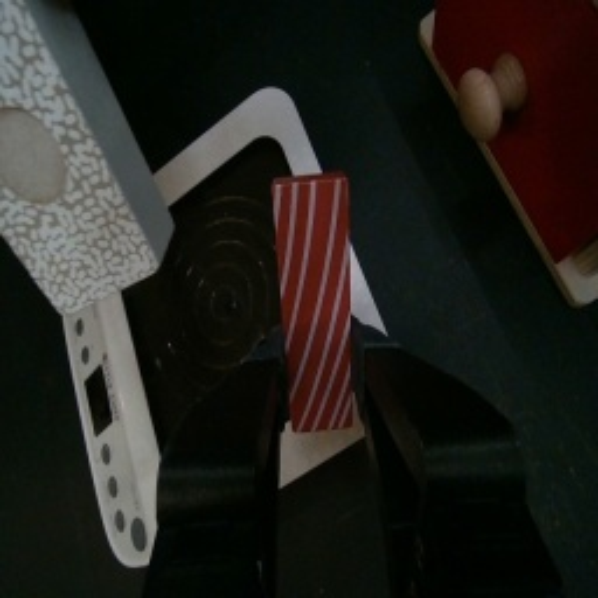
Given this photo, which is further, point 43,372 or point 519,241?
point 43,372

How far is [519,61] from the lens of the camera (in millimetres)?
146

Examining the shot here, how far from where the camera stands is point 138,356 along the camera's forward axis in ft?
0.709

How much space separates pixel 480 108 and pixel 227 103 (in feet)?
0.530

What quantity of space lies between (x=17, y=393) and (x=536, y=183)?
0.341 meters

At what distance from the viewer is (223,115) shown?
24.4cm

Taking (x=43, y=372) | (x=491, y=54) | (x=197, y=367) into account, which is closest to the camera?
(x=491, y=54)

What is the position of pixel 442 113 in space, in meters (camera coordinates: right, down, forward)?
(0.082, -0.079, 0.210)

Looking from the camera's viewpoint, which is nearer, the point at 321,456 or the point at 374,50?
the point at 321,456

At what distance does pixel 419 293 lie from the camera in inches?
7.78

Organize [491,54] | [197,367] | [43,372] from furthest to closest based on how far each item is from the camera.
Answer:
[43,372] > [197,367] > [491,54]

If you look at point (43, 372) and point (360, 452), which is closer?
point (360, 452)

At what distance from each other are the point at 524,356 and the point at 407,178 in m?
0.093

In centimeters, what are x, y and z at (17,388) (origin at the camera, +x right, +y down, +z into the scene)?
(-20.7, 5.0, 26.5)

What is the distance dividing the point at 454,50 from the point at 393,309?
0.340ft

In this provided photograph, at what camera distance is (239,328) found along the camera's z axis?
202mm

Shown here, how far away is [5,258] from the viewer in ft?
0.945

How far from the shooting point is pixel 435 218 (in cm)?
20.2

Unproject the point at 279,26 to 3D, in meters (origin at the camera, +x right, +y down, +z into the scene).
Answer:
(-0.015, -0.137, 0.247)

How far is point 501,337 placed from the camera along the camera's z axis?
18.4cm

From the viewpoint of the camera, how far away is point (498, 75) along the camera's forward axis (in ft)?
0.491

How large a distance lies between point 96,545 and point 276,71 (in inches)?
10.07

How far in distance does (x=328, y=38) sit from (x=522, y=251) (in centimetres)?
15.2
